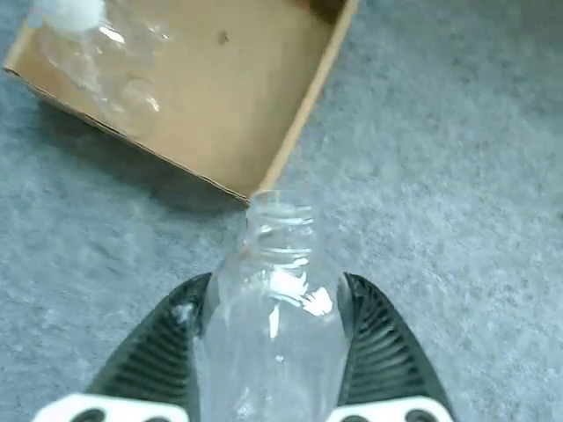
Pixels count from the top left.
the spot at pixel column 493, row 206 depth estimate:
29.3 cm
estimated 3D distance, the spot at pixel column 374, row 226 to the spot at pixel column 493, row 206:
9.3 cm
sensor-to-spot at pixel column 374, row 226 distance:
27.7 cm
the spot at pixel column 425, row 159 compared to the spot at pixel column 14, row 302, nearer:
the spot at pixel column 14, row 302
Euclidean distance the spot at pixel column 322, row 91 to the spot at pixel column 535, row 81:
17.1 cm
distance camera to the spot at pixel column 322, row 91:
27.9 cm
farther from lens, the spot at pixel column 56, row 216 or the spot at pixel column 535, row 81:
the spot at pixel column 535, row 81
